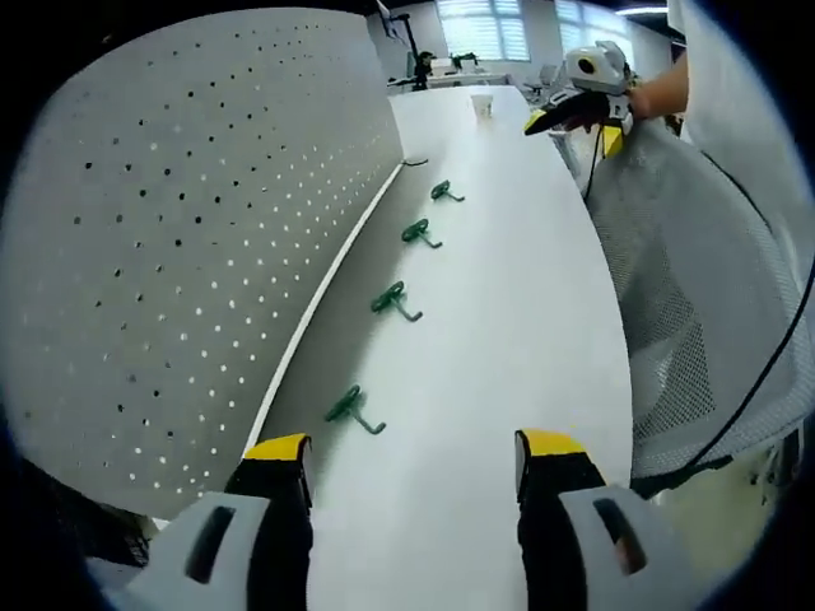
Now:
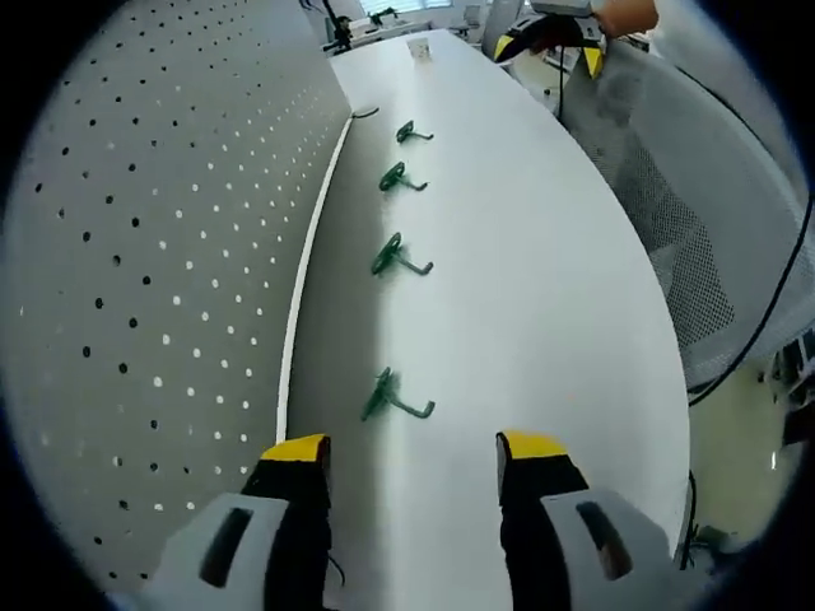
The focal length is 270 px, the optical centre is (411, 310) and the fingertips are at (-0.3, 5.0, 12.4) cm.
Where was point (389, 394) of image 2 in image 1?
[353, 408]
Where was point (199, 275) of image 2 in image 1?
[219, 293]
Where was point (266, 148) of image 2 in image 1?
[313, 182]
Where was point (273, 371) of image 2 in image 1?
[262, 383]
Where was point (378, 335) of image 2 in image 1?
[360, 361]
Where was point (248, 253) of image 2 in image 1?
[265, 284]
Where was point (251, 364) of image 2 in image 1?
[245, 374]
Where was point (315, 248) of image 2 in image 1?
[329, 290]
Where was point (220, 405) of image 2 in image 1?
[211, 398]
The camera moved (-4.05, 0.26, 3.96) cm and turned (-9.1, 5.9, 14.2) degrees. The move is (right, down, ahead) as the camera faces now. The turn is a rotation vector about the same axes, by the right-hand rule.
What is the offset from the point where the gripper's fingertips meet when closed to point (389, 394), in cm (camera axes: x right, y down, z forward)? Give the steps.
In image 1: (353, 408)
Lens distortion: small
Without the rotation = (353, 408) rotated by (9.1, -5.9, -14.2) degrees = (347, 378)
Shift in x = 347 - 389 = -42 px
Pixels from centre = 347 - 411 = -64 px
Depth = (focal length * move right - pixels from centre * move ahead) / shift = (270 * (-4.05) - (-64) * 3.96) / (-42) = (-1093.5 - (-253.44)) / (-42) = -840.06 / (-42) = 20.0 cm
Right of the camera ≈ -1.7 cm
Down from the camera ≈ 6.4 cm
Offset = (right, down, depth) - fingertips = (-1.7, 6.4, 20.0) - (-0.3, 5.0, 12.4) = (-1.4, 1.4, 7.6) cm
Between the fingers? no
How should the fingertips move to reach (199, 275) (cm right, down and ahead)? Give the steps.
In image 1: (219, 293)
Lens distortion: too large to triangulate
Estimated depth ≈ 13.9 cm
Right of the camera ≈ -14.3 cm
Down from the camera ≈ -2.4 cm
Offset = (right, down, depth) - fingertips = (-14.3, -2.4, 13.9) - (-0.3, 5.0, 12.4) = (-14.0, -7.4, 1.5) cm
Between the fingers? no
